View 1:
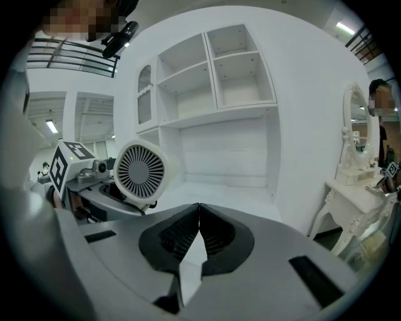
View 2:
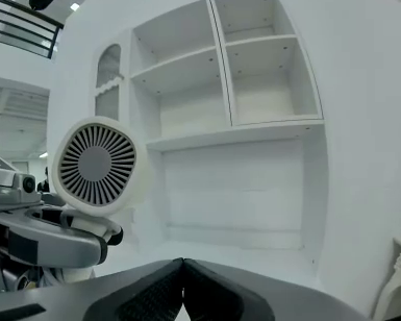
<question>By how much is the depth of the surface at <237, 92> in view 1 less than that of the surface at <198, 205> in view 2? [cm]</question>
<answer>20.2 centimetres</answer>
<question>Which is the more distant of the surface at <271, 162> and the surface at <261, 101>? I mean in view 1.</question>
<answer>the surface at <271, 162></answer>
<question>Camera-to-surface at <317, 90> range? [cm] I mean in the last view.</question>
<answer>42.9 centimetres</answer>
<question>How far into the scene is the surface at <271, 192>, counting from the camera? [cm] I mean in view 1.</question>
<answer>47.0 centimetres</answer>
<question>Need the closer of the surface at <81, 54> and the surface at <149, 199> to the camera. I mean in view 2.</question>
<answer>the surface at <149, 199></answer>
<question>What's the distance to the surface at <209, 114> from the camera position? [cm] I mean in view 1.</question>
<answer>48.1 centimetres</answer>
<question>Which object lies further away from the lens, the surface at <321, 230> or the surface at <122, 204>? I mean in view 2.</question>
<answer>the surface at <321, 230></answer>
